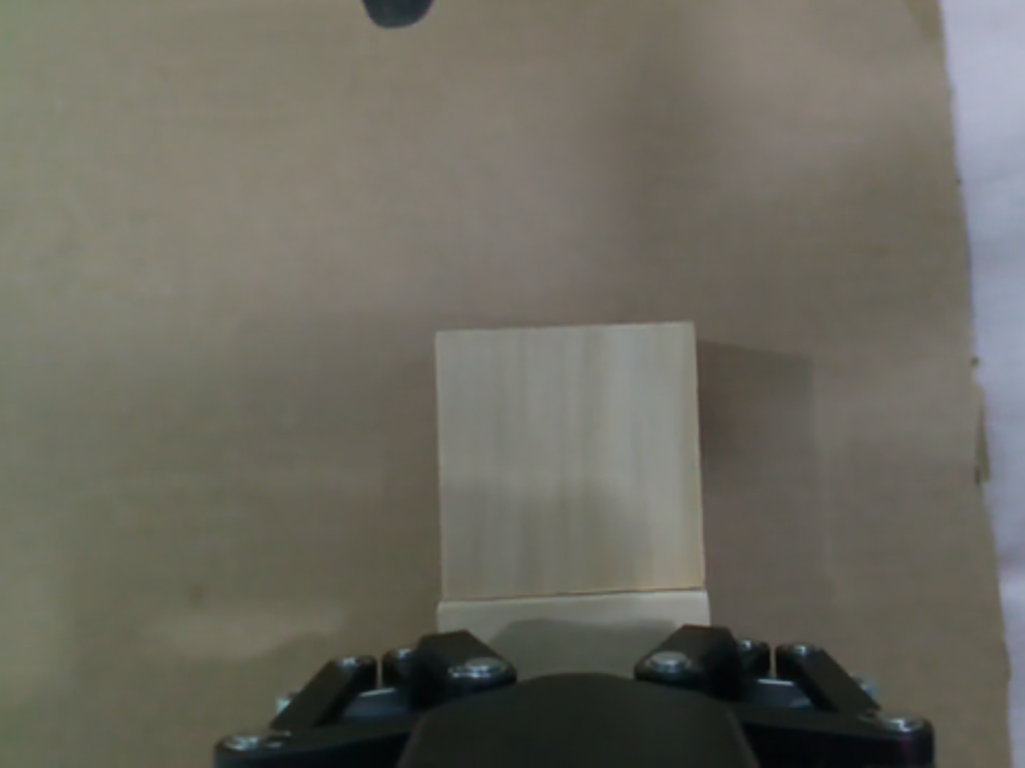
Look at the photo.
To fit around the pale wooden block @ 569,451, the fingers should spread 2.3 inches.
The picture puts the pale wooden block @ 569,451 at a depth of 8.7 inches.
distance from the brown paper sheet @ 271,187 to the pale wooden block @ 569,451 is roughly 4.9 inches
